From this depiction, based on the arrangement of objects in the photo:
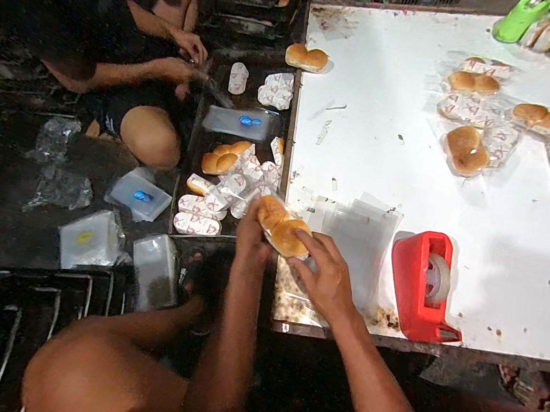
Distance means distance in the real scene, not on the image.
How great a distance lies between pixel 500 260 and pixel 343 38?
2.922ft

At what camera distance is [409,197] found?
610 millimetres

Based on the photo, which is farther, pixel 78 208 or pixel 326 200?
pixel 78 208

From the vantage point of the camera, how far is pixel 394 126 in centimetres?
69.7

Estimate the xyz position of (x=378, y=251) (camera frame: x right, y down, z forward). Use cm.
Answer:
(24.2, 10.8, 54.8)

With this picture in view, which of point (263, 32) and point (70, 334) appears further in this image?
point (263, 32)

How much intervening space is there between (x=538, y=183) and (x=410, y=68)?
0.51m

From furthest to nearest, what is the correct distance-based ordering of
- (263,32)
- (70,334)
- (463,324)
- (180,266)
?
(263,32), (180,266), (463,324), (70,334)

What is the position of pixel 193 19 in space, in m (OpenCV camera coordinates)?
(-0.325, -0.739, 0.923)

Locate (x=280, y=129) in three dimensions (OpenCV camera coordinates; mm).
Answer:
(21, -300, 908)

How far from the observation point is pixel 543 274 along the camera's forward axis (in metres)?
0.54

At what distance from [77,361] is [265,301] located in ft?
1.02

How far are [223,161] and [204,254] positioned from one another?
1.082 feet

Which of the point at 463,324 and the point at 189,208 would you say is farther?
the point at 189,208

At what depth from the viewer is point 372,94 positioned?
75.7cm

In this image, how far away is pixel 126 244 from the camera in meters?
0.84

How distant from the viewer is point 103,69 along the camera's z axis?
669 millimetres

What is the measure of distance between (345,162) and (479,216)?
354 millimetres

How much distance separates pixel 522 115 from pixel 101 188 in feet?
4.86

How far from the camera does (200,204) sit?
2.348 feet

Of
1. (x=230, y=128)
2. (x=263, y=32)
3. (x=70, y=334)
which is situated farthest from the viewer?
(x=263, y=32)

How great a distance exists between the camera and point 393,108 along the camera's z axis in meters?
0.72

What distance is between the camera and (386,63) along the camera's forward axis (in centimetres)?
82.0
